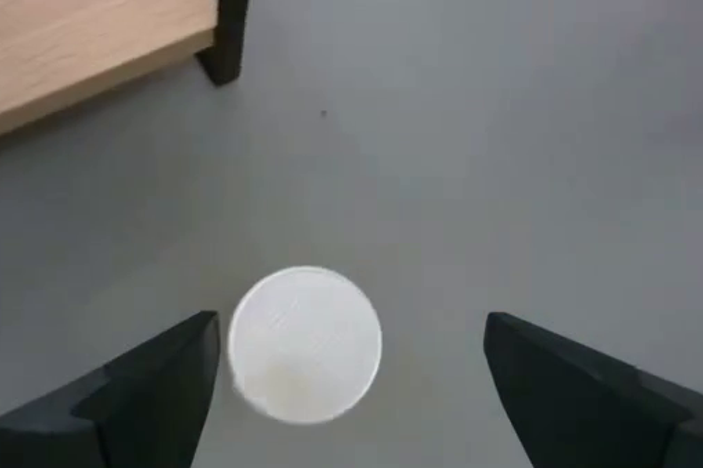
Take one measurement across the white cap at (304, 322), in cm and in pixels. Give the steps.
True size: about 4.7 cm
Opposite edges: (304, 267), (304, 424)
Size in pixels = 424 - 267 = 157 px
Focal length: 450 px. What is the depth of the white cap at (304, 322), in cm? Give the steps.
Depth = focal length * true size / size in pixels = 450 * 4.7 / 157 = 13.5 cm
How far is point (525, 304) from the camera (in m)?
0.224
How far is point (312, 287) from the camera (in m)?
0.137
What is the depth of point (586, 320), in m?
0.229
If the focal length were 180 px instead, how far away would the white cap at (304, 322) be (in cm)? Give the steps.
Depth = focal length * true size / size in pixels = 180 * 4.7 / 157 = 5.4 cm
